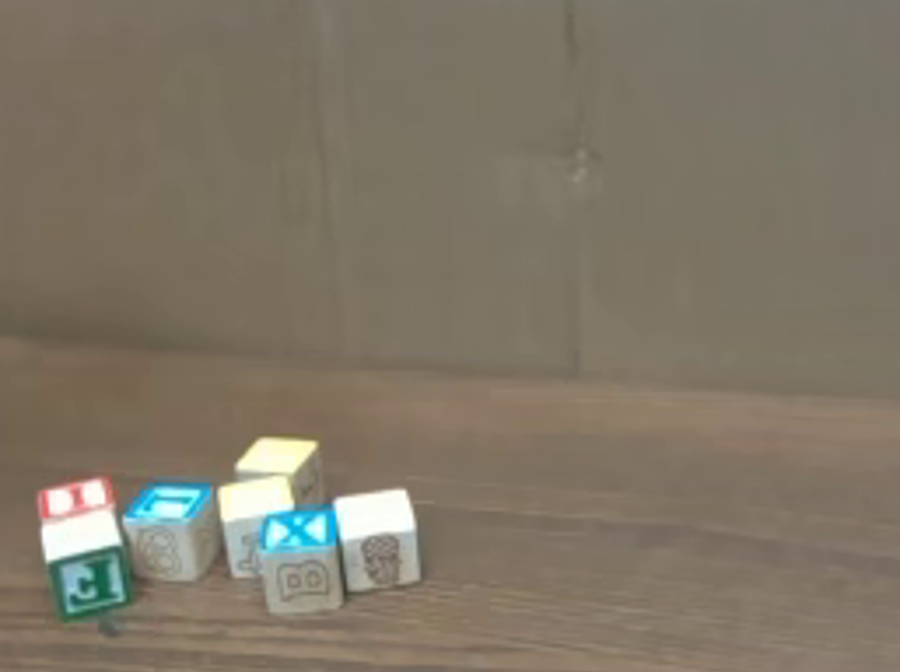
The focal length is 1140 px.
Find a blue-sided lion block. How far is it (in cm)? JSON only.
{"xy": [176, 540], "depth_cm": 47.3}
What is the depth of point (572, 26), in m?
0.586
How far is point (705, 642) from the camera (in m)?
0.423
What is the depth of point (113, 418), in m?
0.649
